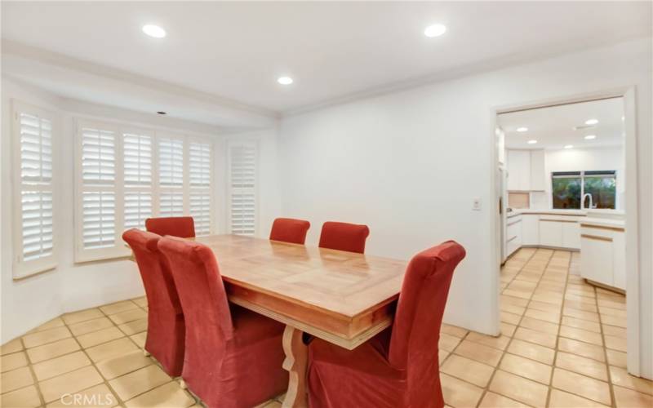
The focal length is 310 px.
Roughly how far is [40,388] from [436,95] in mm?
3846

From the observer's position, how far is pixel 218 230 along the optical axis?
4.62m

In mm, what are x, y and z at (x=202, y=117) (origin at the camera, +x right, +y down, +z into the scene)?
(-1613, -1126, 3967)

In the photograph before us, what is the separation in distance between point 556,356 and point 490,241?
97 cm

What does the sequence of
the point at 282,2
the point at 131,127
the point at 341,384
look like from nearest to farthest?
the point at 341,384 < the point at 282,2 < the point at 131,127

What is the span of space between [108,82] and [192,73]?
749 millimetres

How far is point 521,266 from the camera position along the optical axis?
5230mm

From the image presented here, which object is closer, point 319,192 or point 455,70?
point 455,70

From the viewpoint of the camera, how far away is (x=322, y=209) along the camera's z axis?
13.3 ft

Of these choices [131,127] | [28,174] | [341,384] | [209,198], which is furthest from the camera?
[209,198]

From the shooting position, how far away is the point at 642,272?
83.4 inches

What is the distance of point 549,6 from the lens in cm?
189

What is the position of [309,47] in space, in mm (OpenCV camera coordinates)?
(-134, -1252, 2453)

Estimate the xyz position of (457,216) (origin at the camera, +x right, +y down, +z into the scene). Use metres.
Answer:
(1.24, 0.12, 2.90)

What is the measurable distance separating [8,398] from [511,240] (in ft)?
22.5

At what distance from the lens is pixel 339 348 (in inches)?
62.3

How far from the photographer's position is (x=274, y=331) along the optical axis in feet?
6.18

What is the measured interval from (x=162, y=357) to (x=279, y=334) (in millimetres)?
987

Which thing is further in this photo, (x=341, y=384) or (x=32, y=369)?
(x=32, y=369)

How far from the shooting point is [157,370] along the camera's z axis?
2.20 meters

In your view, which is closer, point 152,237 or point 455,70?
point 152,237

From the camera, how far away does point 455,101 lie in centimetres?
290

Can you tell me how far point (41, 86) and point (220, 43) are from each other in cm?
182
